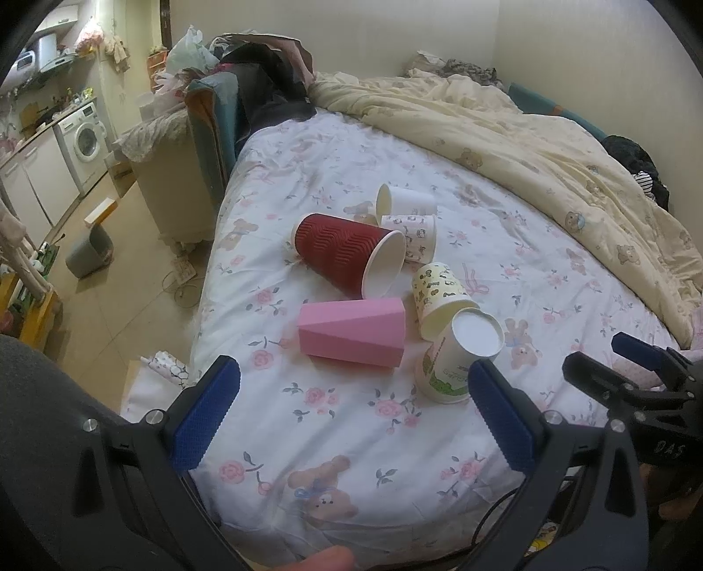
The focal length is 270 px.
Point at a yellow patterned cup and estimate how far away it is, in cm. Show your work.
Pixel: (440, 294)
Edge pixels: (417, 312), (459, 280)
Span in pixels = √((459 − 417)² + (312 − 280)²) = 53 px
Real span ≈ 5.7 cm
Depth = focal length × real span / span in pixels = 270 × 5.7 / 53 = 29.0 cm
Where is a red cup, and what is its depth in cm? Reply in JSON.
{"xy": [360, 258], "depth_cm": 27.1}
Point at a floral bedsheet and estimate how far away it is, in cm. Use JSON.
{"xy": [323, 453], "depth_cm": 19.3}
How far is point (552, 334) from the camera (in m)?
0.29
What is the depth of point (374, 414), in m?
0.23
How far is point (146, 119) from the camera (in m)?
0.55
